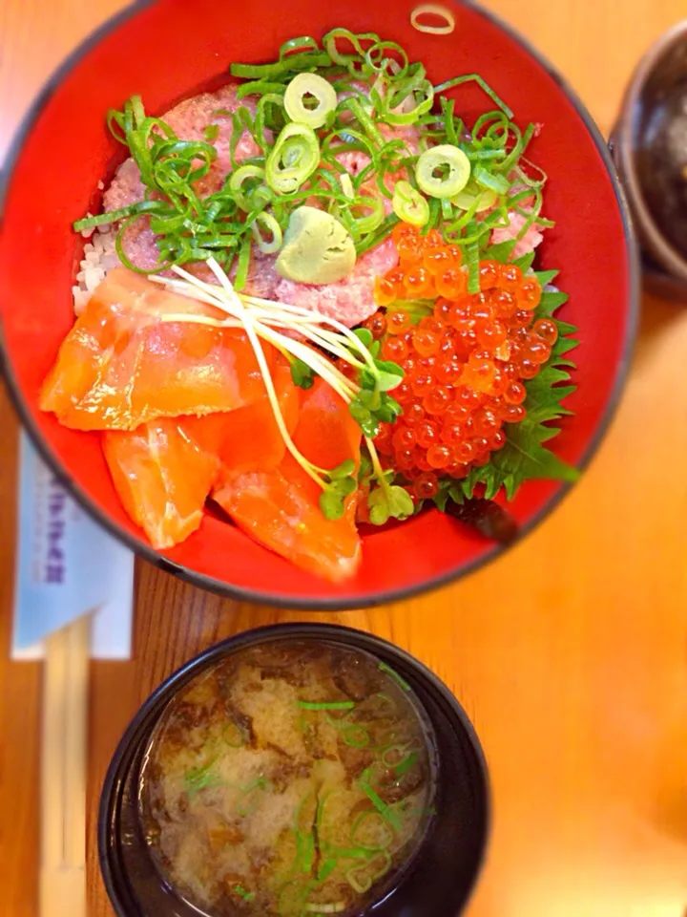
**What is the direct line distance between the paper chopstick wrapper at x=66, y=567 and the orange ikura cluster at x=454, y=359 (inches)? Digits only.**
5.1

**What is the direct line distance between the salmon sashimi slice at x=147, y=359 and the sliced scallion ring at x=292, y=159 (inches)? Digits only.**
2.7

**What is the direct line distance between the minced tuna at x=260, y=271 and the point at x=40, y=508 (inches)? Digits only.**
3.8

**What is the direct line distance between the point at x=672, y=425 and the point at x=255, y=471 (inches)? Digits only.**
5.4

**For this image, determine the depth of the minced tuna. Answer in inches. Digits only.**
12.4

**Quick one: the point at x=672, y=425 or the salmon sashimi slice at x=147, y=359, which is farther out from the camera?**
point at x=672, y=425

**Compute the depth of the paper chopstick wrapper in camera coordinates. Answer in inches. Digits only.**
12.9

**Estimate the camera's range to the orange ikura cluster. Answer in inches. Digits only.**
11.9

